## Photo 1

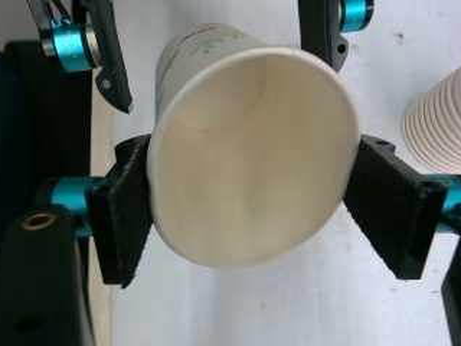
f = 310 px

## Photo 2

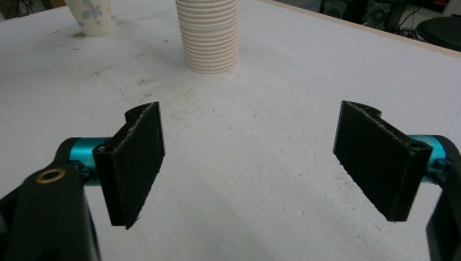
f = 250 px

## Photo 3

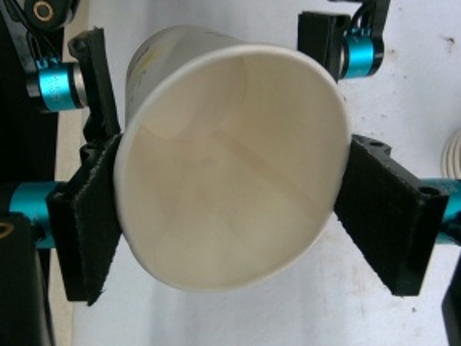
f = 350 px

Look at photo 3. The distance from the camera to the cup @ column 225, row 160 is 13.9 centimeters.
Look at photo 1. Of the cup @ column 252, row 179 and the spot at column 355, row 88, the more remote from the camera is the spot at column 355, row 88.
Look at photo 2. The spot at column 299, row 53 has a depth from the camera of 34.6 centimeters.
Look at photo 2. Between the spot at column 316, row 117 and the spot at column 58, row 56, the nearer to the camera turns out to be the spot at column 316, row 117.
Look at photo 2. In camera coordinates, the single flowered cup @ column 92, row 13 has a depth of 38.3 centimeters.
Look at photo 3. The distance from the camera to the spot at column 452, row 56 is 26.7 centimeters.
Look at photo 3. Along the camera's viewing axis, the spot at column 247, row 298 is 19.8 centimeters out.
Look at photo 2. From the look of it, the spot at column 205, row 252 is 16.0 centimeters from the camera.
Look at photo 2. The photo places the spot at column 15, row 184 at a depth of 20.2 centimeters.
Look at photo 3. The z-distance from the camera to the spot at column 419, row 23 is 26.9 centimeters.
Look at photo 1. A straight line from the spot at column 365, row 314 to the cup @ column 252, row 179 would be 15.3 centimeters long.
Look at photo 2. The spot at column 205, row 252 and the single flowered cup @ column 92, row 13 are 40.0 centimeters apart.
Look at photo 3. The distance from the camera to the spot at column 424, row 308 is 21.8 centimeters.
